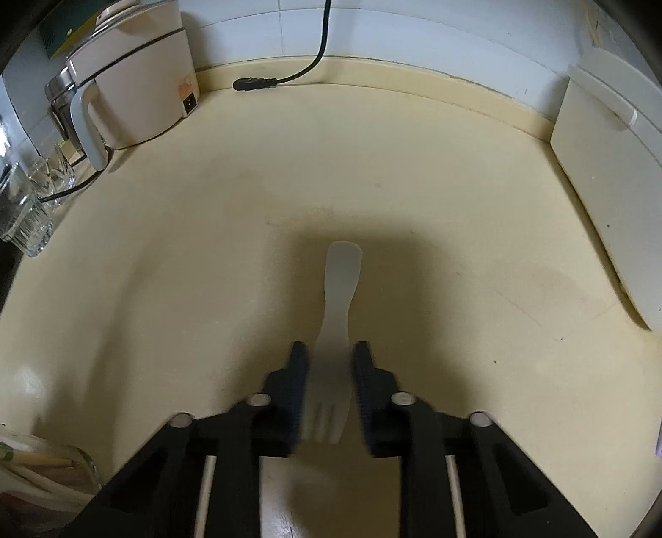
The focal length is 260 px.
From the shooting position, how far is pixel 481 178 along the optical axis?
0.194 meters

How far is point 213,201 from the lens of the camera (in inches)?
7.24

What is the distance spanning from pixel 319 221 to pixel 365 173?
0.060m

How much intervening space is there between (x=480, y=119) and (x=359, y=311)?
1.016 feet

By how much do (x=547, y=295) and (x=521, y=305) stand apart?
0.031 meters

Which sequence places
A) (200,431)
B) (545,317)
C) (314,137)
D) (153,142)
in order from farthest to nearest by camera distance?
(153,142) > (314,137) > (545,317) > (200,431)

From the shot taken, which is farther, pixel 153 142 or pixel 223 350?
pixel 153 142

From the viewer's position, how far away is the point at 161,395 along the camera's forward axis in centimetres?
11.3

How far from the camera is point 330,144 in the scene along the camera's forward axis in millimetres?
214

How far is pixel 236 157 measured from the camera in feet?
0.694

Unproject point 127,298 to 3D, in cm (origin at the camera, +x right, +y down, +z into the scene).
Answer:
(-14.6, 1.9, 14.4)

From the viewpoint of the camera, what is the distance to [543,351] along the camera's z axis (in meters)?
0.118

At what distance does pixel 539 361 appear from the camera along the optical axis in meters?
0.115

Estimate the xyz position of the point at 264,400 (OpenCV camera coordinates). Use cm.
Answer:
(-2.1, 4.1, 7.3)

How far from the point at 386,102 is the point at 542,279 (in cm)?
25.5

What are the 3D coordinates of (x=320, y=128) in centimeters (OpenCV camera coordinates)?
(-1.0, -13.8, 22.9)

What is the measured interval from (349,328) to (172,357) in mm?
104

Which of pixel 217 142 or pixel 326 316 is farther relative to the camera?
pixel 217 142

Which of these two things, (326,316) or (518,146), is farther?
(518,146)

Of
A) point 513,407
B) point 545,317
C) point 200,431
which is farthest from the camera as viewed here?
point 545,317

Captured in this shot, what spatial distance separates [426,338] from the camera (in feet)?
0.421

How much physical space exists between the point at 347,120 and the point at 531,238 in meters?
0.204

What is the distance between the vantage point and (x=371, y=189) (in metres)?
0.184
